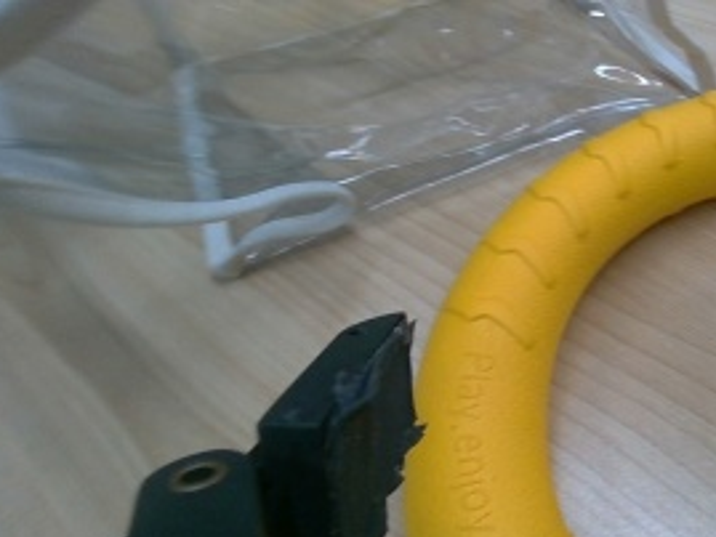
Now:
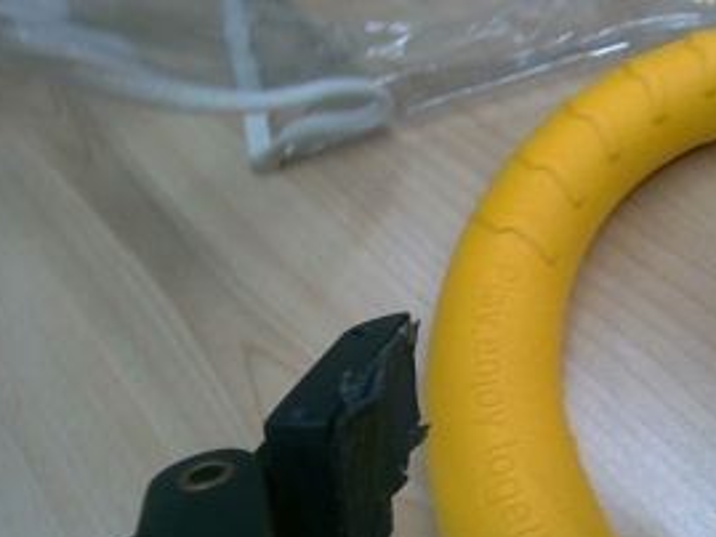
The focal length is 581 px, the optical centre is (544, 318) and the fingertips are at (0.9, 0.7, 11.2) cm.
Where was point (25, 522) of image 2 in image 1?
out of view
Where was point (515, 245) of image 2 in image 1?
[489, 332]
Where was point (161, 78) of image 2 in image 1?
[112, 194]
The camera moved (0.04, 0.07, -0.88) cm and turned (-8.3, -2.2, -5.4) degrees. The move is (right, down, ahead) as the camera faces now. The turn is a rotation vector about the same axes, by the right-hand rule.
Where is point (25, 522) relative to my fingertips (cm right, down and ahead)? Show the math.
In image 1: out of view, so can't triangulate
Depth by eye: about 18.1 cm
Right of the camera = (x - centre x) * depth / focal length = (25 - 544) * 18.1 / 581 = -16.2 cm
Down from the camera = (y - centre y) * depth / focal length = (522 - 318) * 18.1 / 581 = 6.4 cm
Offset = (right, down, depth) - fingertips = (-16.2, 6.4, 18.1) - (0.9, 0.7, 11.2) = (-17.1, 5.7, 6.9) cm
Between the fingers? no
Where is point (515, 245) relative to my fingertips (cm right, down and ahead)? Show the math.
In image 1: (489, 332)
Lens distortion: small
Without the rotation = (489, 332) rotated by (8.3, 2.2, 5.4) degrees = (514, 243)
Parallax in y = 243 - 245 = -2 px, too small to triangulate
Depth by eye: about 17.9 cm
Right of the camera = (x - centre x) * depth / focal length = (515 - 544) * 17.9 / 581 = -0.9 cm
Down from the camera = (y - centre y) * depth / focal length = (245 - 318) * 17.9 / 581 = -2.2 cm
Offset = (right, down, depth) - fingertips = (-0.9, -2.2, 17.9) - (0.9, 0.7, 11.2) = (-1.8, -2.9, 6.7) cm
Between the fingers? no
